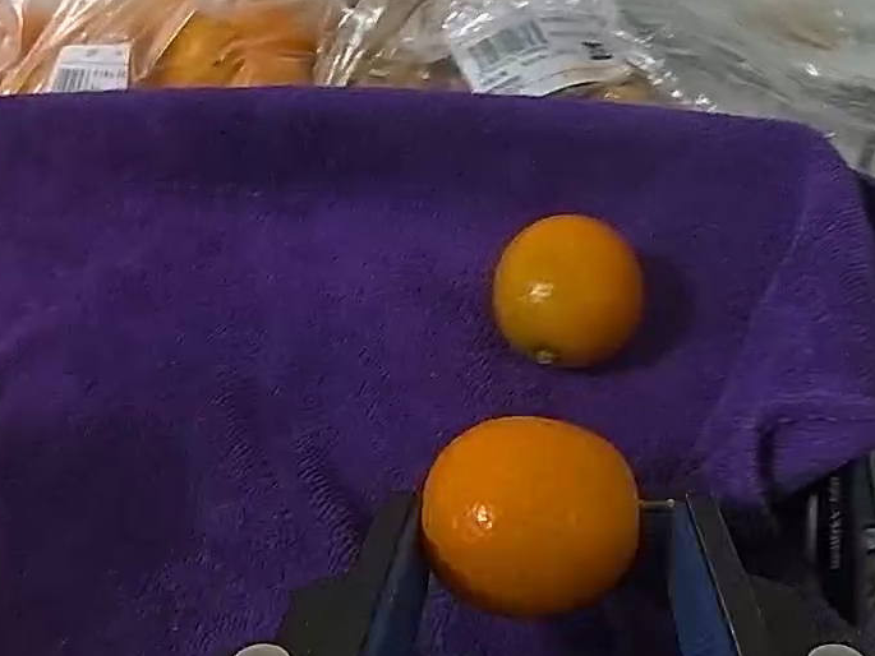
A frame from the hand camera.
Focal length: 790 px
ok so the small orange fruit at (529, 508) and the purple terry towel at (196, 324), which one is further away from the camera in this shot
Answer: purple terry towel
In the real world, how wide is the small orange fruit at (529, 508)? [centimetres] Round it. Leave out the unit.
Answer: 3
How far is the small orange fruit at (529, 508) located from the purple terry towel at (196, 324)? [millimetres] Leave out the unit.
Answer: 130
